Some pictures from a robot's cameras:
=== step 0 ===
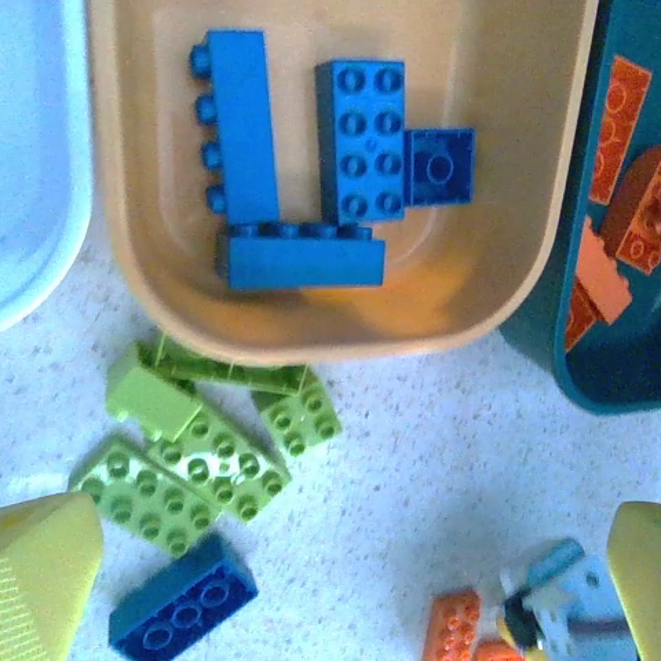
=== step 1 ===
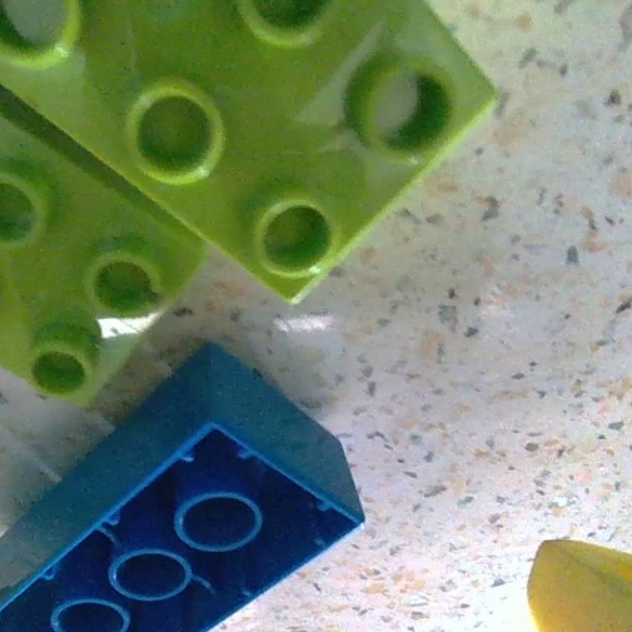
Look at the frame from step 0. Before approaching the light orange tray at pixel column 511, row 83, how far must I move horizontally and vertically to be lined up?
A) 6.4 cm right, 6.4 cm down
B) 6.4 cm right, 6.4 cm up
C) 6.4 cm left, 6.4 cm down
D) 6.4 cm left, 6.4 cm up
B) 6.4 cm right, 6.4 cm up

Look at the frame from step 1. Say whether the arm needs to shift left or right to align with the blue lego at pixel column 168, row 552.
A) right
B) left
B) left

